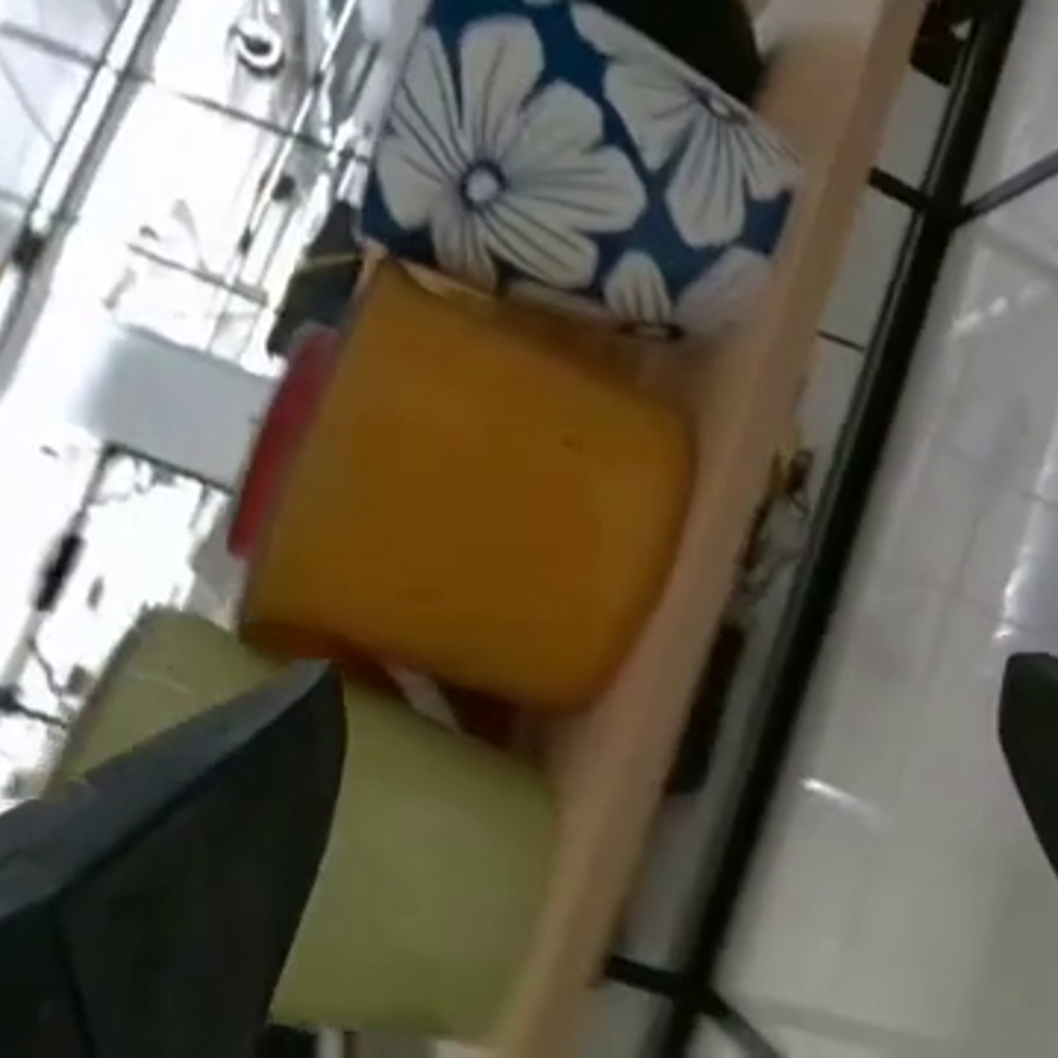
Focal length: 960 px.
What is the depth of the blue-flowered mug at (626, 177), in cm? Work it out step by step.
True span ≈ 10.3 cm
Edge pixels: (394, 99), (782, 229)
Apparent span = √((782 − 394)² + (229 − 99)²) = 409 px
Distance = focal length × true span ÷ apparent span = 960 × 10.3 ÷ 409 = 24.2 cm
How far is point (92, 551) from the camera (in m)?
2.798
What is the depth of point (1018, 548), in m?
0.359
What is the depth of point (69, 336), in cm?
266.3
